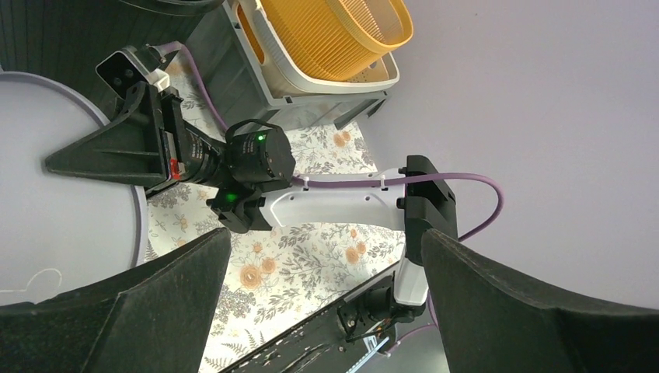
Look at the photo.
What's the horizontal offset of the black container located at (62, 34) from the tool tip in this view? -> 28.1 centimeters left, approximately.
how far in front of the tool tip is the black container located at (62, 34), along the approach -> That'd be 26.6 centimeters.
